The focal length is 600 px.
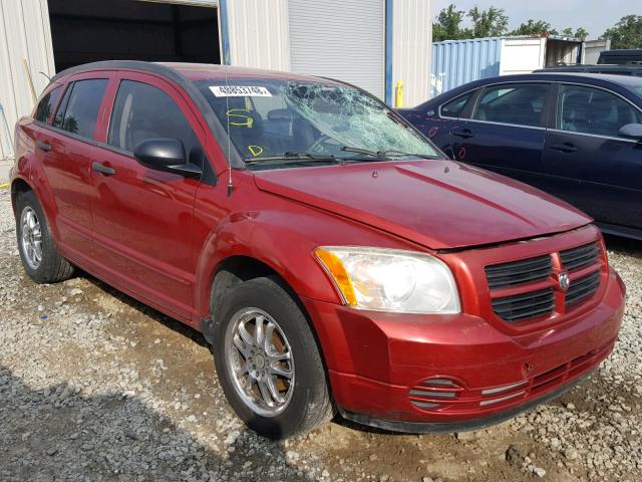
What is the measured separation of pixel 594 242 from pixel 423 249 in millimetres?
1078

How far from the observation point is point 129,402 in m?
3.19

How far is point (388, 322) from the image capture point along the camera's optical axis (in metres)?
2.27

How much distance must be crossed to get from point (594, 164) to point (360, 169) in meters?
3.30

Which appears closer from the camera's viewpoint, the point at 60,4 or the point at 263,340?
the point at 263,340

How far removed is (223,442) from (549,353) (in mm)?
1523

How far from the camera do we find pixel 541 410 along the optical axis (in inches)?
123

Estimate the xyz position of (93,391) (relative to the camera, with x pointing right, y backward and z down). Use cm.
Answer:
(-125, -331, 83)

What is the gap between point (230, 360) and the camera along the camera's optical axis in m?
2.95

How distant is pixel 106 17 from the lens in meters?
21.0

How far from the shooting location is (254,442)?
283cm

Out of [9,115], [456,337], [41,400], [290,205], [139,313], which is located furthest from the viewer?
[9,115]

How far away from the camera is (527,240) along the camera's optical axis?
2.54 m

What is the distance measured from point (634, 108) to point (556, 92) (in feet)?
2.50

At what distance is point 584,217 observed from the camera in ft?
9.78

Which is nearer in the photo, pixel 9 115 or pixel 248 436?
pixel 248 436

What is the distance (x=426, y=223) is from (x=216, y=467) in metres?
1.41

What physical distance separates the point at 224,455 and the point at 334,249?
1.12m

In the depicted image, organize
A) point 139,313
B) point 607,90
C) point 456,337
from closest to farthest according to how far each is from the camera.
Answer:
point 456,337 → point 139,313 → point 607,90

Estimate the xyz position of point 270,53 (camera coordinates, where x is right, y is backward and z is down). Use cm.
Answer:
(-103, -1225, -381)

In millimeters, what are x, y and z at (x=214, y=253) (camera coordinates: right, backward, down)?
(-517, -2908, 61)

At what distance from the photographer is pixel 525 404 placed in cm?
246

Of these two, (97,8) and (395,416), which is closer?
(395,416)
